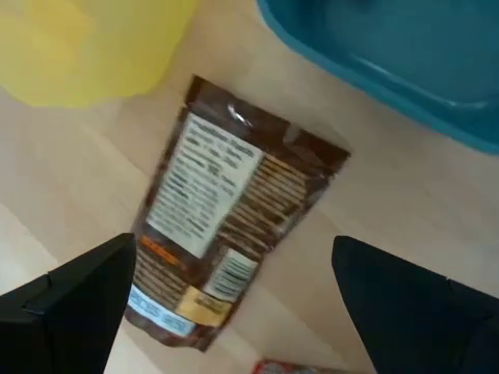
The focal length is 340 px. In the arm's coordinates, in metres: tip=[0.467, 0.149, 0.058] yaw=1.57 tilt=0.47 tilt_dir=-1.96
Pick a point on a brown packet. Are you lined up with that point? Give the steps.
Brown packet: pixel (224, 217)
Going straight down, the gripper lands at: (274, 211)
Offset right in the picture ≈ -0.025 m
Offset up in the picture ≈ -0.005 m
Picture right, in the arm's axes = (cos(yaw), sin(yaw)) = (cos(1.57), sin(1.57)) = (0.001, 1.000)
Picture up, in the arm's axes = (-sin(yaw), cos(yaw)) = (-1.000, 0.001)
Move = offset right × picture right + offset up × picture up = -0.025 × (0.001, 1.000) + (-0.005) × (-1.000, 0.001) = (0.005, -0.025) m
Goal = tip + move = (0.467, 0.149) + (0.005, -0.025) = (0.472, 0.124) m
Length of the move = √(0.005² + (-0.025)²) = 0.025 m
Lined up (within 0.02 m)? 0.025 ≥ 0.02, so no
